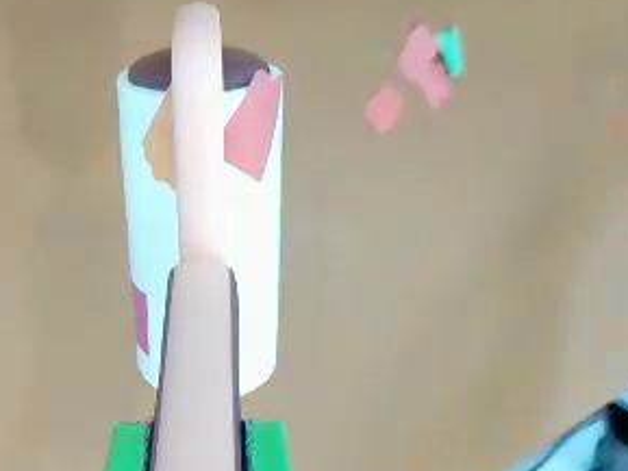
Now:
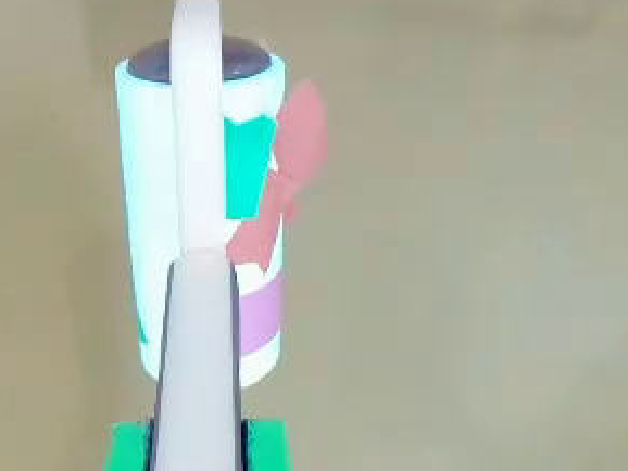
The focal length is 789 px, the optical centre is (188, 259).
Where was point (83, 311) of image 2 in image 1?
out of view
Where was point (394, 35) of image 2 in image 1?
[48, 75]
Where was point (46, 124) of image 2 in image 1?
out of view
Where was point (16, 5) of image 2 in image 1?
out of view
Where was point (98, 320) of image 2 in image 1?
out of view
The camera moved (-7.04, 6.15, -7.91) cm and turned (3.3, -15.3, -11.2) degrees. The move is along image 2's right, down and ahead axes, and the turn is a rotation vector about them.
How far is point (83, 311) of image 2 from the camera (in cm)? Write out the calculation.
Same point in image 1: out of view, so can't triangulate
Depth by eye ≈ 42.2 cm
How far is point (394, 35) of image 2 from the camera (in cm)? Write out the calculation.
Same point in image 1: (48, 75)
Lens distortion: too large to triangulate
Depth by eye ≈ 41.0 cm
